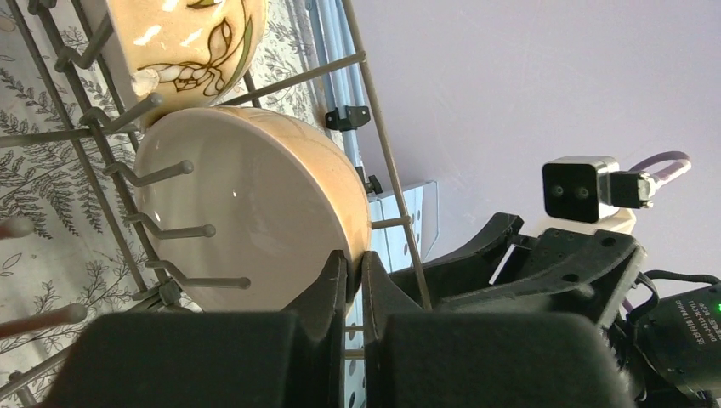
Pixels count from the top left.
Between the spot at pixel (540, 28) and the spot at pixel (332, 82), the one that comes first in depth is the spot at pixel (332, 82).
Measured in 3D, the distance from the spot at pixel (332, 82) to the spot at pixel (21, 297) is 15.7 inches.
Between the spot at pixel (21, 297) and the spot at pixel (636, 104), the nearer to the camera turns out to be the spot at pixel (21, 297).
The range from the camera to the spot at pixel (607, 152) is 23.1 inches.
The distance from the camera to the spot at pixel (298, 256) is 7.3 inches.
Taking depth into account, the spot at pixel (607, 152) and the spot at pixel (163, 151) are 25.7 inches apart.
